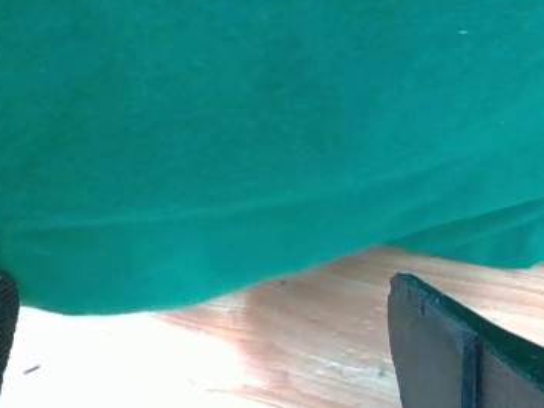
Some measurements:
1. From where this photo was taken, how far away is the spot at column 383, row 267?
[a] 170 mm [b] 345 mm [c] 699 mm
b
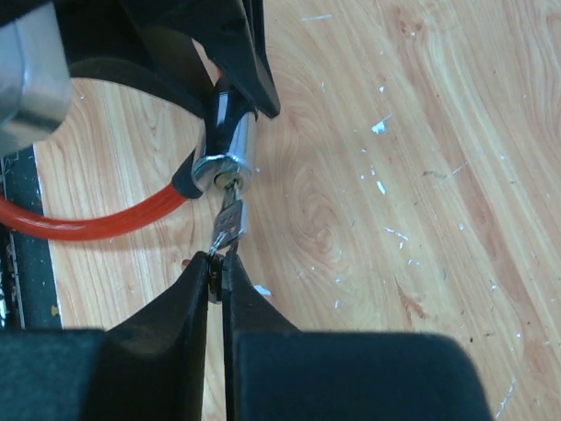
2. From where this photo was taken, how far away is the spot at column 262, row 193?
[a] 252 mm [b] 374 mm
a
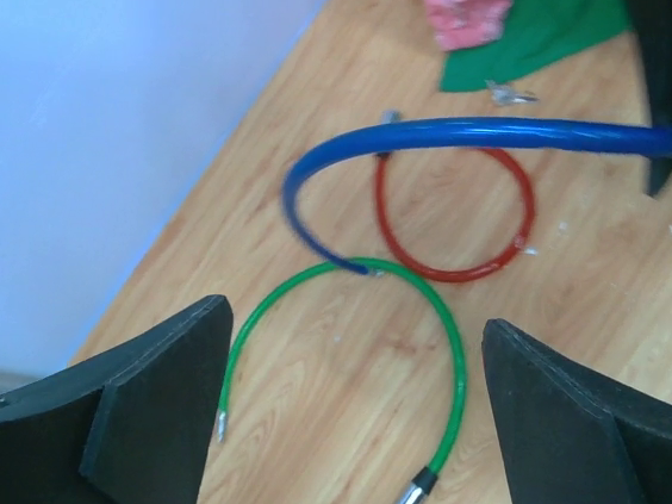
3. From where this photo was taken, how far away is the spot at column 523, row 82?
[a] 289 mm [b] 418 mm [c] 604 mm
c
